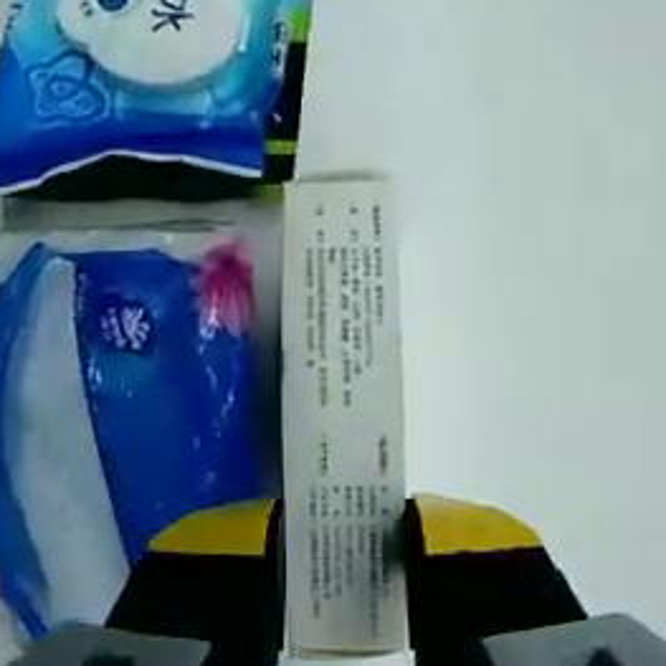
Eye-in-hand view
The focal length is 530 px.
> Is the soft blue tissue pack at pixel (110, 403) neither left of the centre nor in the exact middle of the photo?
No.
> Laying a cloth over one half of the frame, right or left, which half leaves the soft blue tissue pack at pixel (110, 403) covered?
Left.
